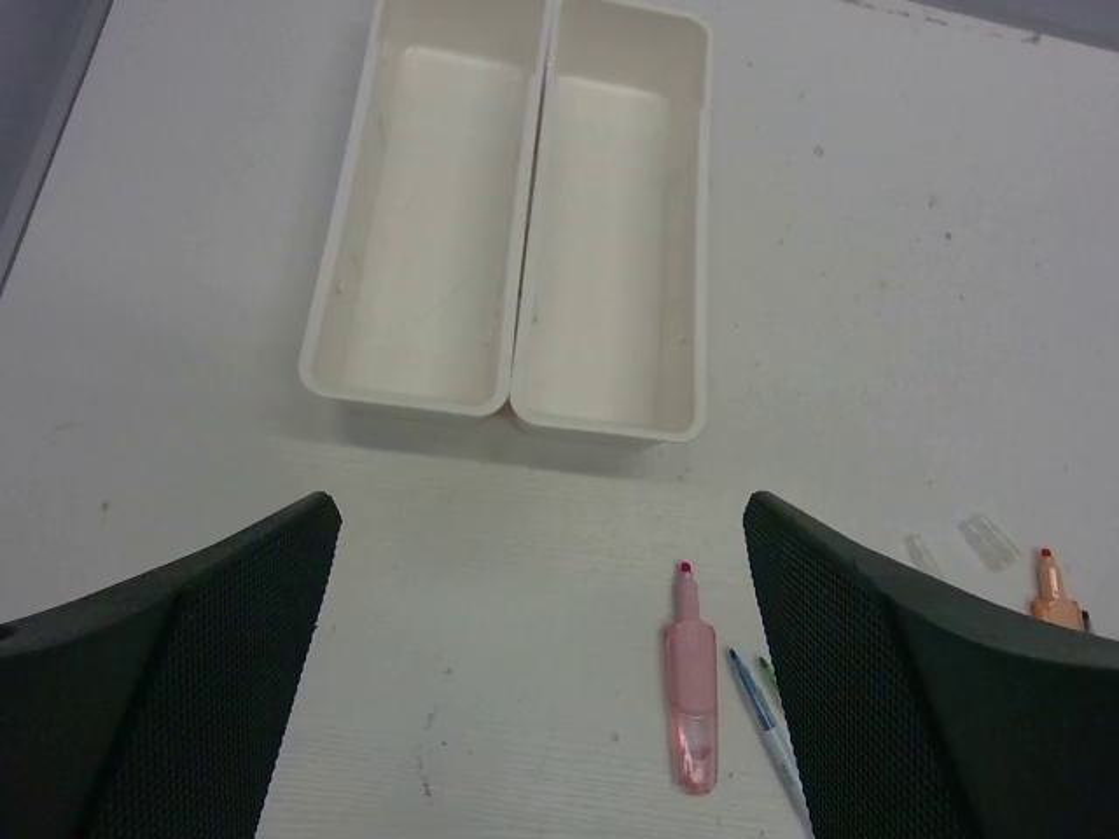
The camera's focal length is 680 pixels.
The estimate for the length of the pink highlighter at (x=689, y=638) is 116 mm.
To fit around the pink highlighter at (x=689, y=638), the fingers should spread 25 mm.
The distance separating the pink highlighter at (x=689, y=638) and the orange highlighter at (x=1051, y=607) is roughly 234 mm.
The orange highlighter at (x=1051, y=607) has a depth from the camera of 409 mm.
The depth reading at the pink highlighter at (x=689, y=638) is 359 mm.
